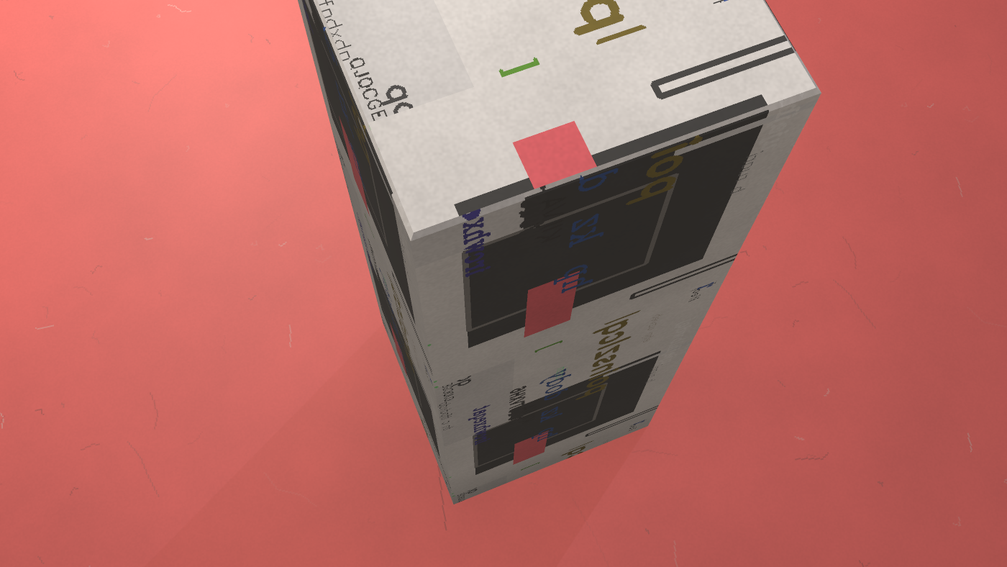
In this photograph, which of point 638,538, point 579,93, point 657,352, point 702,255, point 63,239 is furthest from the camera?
point 63,239

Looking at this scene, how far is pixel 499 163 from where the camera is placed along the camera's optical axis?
16.4 centimetres

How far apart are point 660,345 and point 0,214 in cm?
25.1

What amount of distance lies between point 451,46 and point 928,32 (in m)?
0.308

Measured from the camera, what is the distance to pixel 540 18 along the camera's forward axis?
174mm

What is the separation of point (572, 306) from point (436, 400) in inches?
1.66

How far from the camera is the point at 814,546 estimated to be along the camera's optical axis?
1.126ft

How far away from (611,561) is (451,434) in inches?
3.95

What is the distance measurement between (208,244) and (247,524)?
0.101 meters

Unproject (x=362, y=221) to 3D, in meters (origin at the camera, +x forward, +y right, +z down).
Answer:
(0.267, -0.035, -0.015)

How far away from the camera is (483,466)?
1.029ft

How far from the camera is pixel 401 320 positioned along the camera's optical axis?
0.839ft

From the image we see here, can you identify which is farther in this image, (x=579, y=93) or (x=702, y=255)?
(x=702, y=255)

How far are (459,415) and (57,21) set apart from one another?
265 mm

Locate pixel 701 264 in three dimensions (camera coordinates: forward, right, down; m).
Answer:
(0.224, 0.041, -0.004)

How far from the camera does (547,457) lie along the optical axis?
33.8cm

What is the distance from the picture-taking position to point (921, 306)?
0.375 metres

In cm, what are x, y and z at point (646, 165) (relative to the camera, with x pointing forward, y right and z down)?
(16.9, 2.2, -1.8)

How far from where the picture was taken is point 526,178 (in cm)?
16.3

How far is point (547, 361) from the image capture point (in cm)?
24.4

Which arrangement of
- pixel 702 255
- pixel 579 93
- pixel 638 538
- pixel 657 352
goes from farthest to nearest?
pixel 638 538, pixel 657 352, pixel 702 255, pixel 579 93

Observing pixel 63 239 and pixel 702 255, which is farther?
pixel 63 239
